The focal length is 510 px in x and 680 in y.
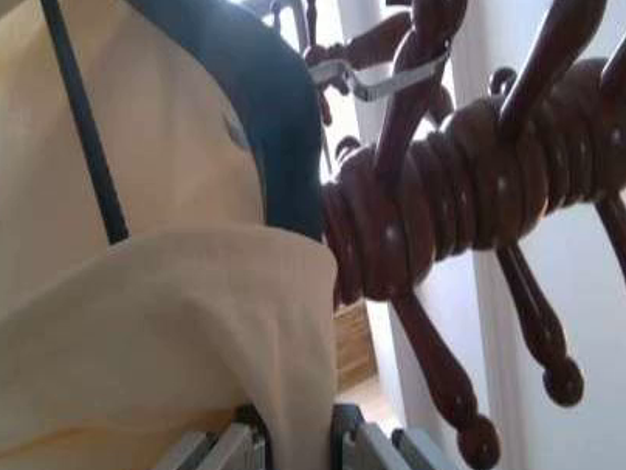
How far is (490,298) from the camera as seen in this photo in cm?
308.0

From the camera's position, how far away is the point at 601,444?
248.4 centimetres

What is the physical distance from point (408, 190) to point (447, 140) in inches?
1.69

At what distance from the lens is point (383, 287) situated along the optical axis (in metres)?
0.377

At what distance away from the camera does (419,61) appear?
1.011 feet

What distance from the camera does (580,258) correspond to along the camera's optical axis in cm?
228.4

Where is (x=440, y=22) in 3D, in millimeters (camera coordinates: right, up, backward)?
(70, 88, -292)

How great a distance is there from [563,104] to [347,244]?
17.8 centimetres

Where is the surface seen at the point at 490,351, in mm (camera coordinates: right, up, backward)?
(1065, -532, -3151)

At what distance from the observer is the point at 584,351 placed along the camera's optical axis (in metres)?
2.389

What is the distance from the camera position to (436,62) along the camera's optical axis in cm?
30.7

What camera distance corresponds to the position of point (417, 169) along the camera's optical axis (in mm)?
383

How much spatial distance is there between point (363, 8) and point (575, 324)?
1.977m

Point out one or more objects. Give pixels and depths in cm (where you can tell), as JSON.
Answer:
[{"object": "clothes hanger", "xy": [82, 120]}, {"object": "dark twisted wooden coat stand", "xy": [488, 168], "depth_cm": 38.3}]

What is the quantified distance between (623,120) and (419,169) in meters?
0.154
